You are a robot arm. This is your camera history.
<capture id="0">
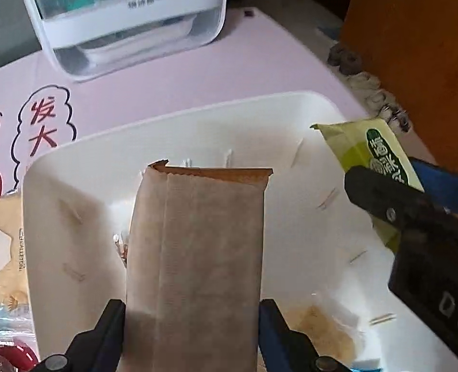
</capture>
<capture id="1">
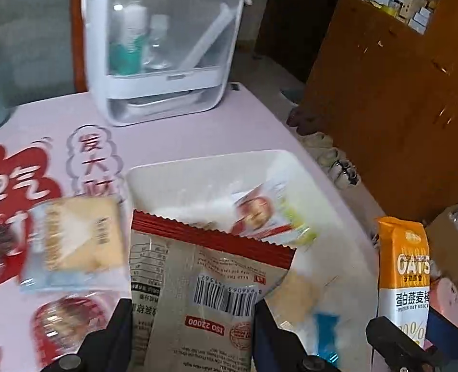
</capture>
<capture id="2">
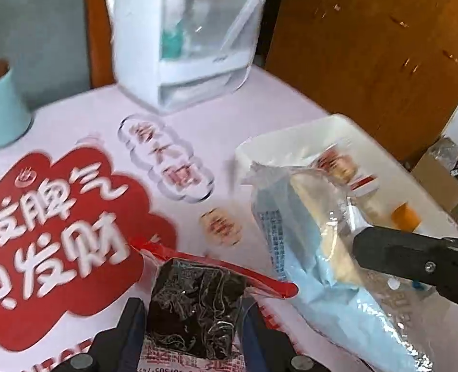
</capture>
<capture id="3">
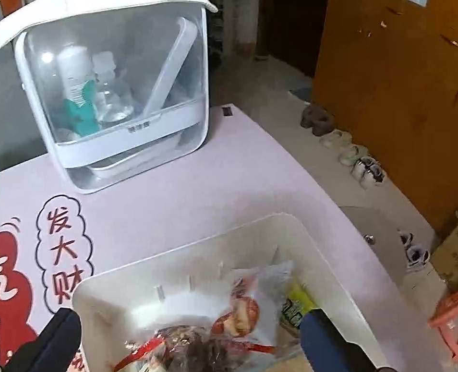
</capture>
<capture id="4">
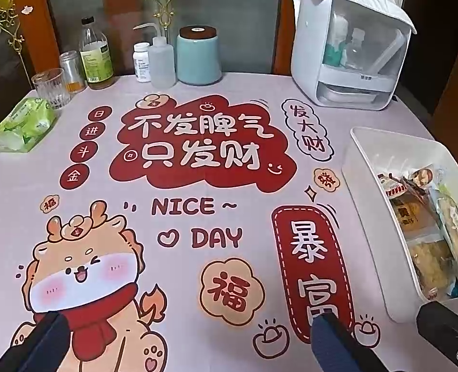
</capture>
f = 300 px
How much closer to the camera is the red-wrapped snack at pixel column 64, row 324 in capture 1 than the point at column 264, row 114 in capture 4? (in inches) 15.2
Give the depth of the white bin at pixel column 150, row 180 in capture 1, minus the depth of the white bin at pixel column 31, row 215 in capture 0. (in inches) 7.7
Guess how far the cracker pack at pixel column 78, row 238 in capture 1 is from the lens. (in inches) 12.5
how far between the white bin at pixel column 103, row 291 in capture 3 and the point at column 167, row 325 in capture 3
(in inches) 3.4
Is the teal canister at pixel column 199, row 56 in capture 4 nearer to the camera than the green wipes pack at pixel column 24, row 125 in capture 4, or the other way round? green wipes pack
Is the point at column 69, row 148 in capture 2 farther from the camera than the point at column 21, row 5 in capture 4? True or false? False
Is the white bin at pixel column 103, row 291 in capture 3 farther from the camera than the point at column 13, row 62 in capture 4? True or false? False
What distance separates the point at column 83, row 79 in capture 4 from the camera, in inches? 26.7
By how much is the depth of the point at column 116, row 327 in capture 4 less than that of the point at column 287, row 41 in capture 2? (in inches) 67.6
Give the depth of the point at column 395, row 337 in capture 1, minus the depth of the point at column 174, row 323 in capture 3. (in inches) -6.8
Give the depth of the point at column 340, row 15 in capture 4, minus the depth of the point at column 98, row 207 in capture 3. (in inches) 5.0
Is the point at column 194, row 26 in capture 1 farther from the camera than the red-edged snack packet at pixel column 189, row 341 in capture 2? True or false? True
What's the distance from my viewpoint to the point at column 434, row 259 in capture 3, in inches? 48.7
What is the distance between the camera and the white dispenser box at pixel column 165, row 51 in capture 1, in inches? 18.6
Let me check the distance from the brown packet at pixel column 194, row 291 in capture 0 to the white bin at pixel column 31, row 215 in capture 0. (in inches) 5.1
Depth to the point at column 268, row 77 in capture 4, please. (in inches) 30.3
